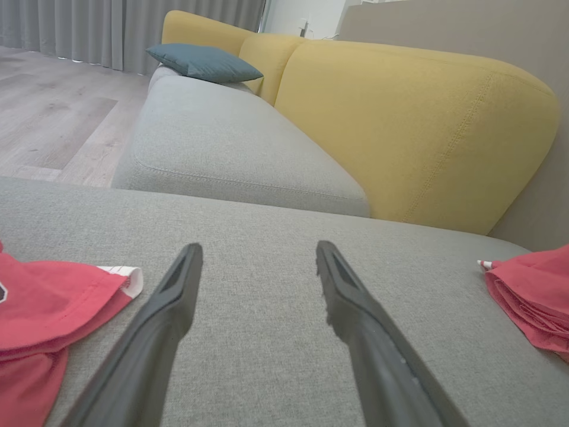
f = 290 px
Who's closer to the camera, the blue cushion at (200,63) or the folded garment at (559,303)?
the folded garment
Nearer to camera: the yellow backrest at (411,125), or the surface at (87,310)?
the surface at (87,310)
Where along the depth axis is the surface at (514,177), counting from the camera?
68.2 cm
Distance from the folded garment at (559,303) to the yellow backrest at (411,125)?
47.3 cm
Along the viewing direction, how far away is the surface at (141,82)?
274.1 cm
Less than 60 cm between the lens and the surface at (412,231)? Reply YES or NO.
YES
